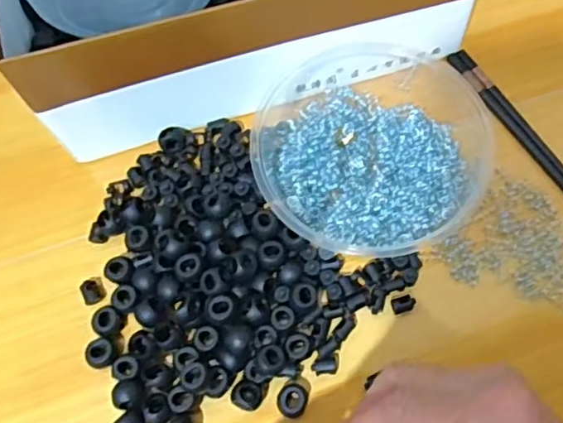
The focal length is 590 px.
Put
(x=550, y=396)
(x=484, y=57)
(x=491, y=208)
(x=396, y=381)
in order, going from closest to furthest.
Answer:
(x=396, y=381)
(x=550, y=396)
(x=491, y=208)
(x=484, y=57)

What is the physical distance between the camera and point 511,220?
37.5cm

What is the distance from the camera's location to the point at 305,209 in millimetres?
361

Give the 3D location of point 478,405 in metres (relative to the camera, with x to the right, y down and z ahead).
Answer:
(0.079, 0.077, 0.229)

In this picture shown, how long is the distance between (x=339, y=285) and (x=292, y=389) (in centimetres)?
6.5

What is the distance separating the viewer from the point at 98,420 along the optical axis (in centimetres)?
35.4

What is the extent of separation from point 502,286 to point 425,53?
0.179 metres

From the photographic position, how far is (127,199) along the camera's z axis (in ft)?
1.310

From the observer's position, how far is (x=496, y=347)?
0.352 meters

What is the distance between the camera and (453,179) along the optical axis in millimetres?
361

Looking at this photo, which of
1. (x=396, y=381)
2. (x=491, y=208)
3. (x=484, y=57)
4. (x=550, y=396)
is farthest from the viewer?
(x=484, y=57)

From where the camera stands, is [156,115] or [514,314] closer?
[514,314]

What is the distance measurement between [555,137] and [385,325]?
182mm

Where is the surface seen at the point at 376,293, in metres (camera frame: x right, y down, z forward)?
(0.059, 0.050, 0.360)

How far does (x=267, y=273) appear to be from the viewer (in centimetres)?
36.5

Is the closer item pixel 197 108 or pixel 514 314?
pixel 514 314

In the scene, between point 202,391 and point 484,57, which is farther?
point 484,57

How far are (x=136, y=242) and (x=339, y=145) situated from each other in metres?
0.141

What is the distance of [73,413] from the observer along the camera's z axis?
1.176 ft

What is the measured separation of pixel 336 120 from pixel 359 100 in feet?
0.089

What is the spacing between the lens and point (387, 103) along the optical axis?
16.84 inches

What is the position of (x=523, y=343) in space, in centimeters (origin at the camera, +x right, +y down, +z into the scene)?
(15.0, 8.2, 35.0)

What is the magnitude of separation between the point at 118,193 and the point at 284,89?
5.14 inches
